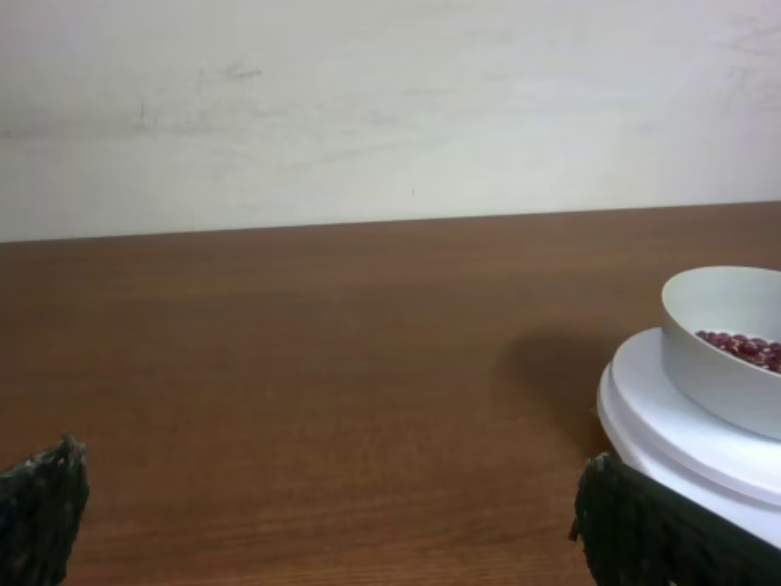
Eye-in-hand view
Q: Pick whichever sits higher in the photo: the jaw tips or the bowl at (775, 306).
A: The bowl at (775, 306).
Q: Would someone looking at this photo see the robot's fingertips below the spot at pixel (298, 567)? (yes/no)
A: No.
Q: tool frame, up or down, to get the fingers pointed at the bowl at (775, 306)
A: Down.
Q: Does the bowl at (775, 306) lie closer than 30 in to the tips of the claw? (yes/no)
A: Yes.
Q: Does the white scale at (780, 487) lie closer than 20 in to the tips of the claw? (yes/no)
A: Yes.
